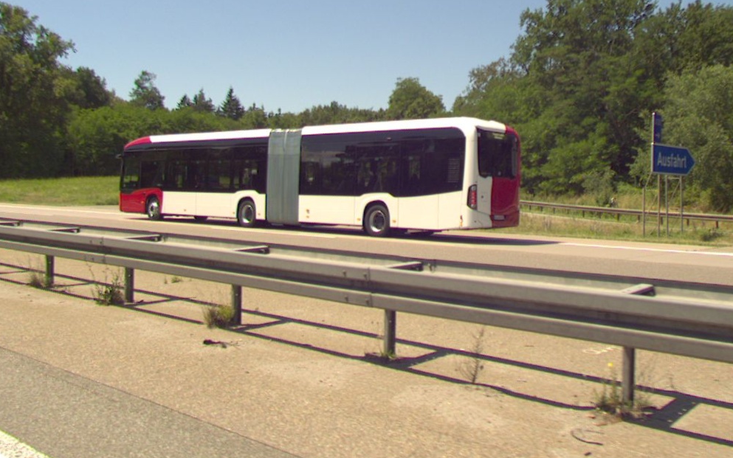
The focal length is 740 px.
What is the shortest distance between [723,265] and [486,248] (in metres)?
5.71

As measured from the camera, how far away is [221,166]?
29152mm

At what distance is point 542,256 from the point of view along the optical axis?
16.4 meters

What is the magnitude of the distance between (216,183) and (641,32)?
55560mm

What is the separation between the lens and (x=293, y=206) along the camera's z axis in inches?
939

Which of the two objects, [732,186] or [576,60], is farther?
[576,60]

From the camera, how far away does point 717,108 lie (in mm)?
46218

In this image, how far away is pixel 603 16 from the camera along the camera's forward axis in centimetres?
7606

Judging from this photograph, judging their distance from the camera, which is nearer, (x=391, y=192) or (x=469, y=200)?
(x=469, y=200)

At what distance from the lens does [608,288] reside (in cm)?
1035

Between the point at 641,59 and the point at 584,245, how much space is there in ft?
192

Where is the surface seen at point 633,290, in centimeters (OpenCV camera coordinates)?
(372, 83, 1021)

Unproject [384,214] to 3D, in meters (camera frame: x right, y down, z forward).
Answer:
(0.56, -0.40, 21.23)

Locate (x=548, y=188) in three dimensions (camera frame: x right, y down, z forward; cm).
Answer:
(463, -100, 1854)

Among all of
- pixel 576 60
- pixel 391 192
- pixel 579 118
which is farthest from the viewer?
pixel 579 118

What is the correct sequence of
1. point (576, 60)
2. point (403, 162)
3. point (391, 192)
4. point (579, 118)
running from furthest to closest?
point (579, 118) → point (576, 60) → point (403, 162) → point (391, 192)

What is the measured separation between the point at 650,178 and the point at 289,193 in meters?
11.7

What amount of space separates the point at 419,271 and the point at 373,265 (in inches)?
51.9

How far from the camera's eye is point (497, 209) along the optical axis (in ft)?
61.5

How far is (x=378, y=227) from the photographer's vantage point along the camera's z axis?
844 inches

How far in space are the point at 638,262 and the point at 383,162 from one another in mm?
10674

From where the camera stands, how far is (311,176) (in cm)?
2335

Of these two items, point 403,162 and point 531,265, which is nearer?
point 531,265
